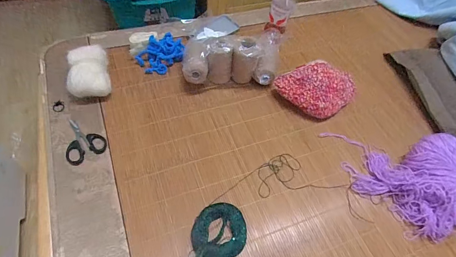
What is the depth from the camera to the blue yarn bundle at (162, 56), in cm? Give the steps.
Edge pixels: (134, 56), (183, 56)
True size across the view: about 12.5 cm
Apparent size = 183 - 134 = 49 px
Focal length: about 290 px
Distance = focal length * true size / apparent size = 290 * 12.5 / 49 = 74.0 cm
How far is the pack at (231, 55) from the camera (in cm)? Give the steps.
Edge pixels: (183, 57), (279, 58)
True size across the view: about 22.5 cm
Apparent size = sqrt((279 - 183)^2 + (58 - 57)^2) = 96 px
Distance = focal length * true size / apparent size = 290 * 22.5 / 96 = 68.0 cm
